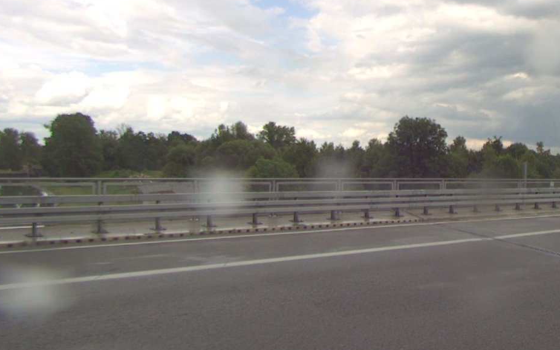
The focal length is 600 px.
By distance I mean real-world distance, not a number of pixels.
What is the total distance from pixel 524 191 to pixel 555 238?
34.7 ft

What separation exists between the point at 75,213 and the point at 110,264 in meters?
4.56

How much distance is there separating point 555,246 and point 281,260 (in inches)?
222

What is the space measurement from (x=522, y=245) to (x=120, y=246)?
26.0 feet

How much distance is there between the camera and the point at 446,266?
886 cm

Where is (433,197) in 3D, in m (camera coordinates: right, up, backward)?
(5.20, -0.74, -19.76)

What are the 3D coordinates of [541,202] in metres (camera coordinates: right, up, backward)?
(10.88, -1.10, -23.79)

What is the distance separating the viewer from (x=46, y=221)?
1466 centimetres

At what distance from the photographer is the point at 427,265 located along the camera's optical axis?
911 centimetres

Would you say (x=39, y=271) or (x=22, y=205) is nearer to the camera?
(x=39, y=271)

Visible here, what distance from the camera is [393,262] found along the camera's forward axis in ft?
31.1

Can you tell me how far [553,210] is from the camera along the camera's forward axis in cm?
2258

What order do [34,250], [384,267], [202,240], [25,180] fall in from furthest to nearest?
1. [25,180]
2. [202,240]
3. [34,250]
4. [384,267]

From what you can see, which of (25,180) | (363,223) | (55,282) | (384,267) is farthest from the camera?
(363,223)

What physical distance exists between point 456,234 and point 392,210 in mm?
6265

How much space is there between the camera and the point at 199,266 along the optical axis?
9032 millimetres

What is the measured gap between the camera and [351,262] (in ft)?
31.0

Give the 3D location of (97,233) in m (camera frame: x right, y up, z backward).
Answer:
(-3.86, -1.20, -13.64)

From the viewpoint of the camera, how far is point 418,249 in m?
10.7

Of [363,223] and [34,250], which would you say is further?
[363,223]

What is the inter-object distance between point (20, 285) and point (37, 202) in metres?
7.15

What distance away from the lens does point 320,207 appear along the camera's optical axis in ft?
56.3

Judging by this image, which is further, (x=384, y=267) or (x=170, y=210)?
(x=170, y=210)
